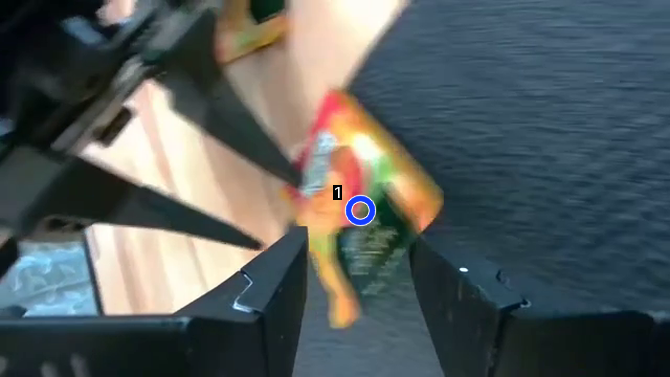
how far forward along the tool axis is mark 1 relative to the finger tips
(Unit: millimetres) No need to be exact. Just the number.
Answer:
19
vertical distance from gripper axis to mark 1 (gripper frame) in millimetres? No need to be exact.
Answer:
up by 4
